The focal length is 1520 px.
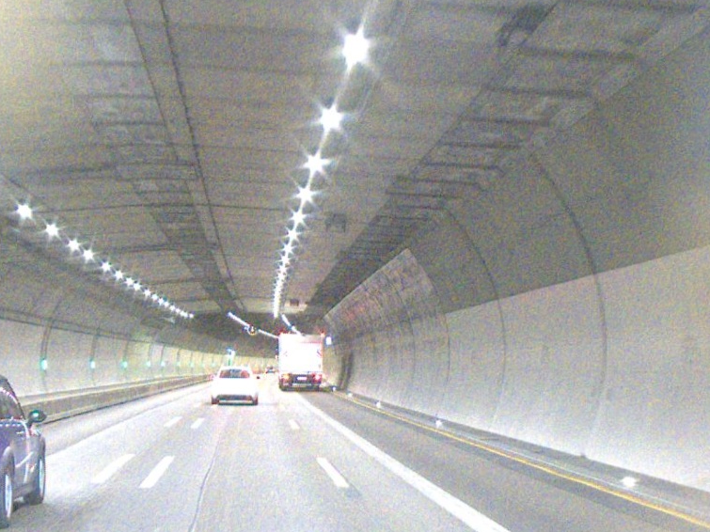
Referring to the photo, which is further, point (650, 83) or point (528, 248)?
point (528, 248)

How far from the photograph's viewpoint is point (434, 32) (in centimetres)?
1763

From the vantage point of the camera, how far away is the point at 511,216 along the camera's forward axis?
3027cm

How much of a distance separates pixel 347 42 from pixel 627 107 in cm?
434

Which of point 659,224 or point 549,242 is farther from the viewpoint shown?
point 549,242

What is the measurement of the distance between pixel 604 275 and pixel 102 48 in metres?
9.89

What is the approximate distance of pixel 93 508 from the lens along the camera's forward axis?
15.9 metres

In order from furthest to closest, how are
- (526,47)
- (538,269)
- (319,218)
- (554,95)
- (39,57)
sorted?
(319,218) → (538,269) → (554,95) → (39,57) → (526,47)

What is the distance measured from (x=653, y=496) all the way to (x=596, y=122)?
5582 millimetres

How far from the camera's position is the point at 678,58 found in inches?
682

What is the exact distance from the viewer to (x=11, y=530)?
13.4 metres

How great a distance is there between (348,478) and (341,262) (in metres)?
35.6

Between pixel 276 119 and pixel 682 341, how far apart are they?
7338 mm

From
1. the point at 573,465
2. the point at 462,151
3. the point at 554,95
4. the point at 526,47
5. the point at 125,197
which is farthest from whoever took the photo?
the point at 125,197

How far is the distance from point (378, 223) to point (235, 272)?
2582 centimetres

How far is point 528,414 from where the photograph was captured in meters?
31.5

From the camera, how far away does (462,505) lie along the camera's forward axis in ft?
55.3

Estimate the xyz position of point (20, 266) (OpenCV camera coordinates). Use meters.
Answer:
(-12.02, 0.02, 54.21)

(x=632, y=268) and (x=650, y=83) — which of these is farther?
(x=632, y=268)

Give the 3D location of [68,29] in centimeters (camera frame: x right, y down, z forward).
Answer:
(-338, -265, 1798)

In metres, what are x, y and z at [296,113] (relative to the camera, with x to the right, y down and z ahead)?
(-0.90, -2.24, 23.64)

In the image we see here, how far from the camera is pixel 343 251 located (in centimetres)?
5037

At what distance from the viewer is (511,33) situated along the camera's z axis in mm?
16885
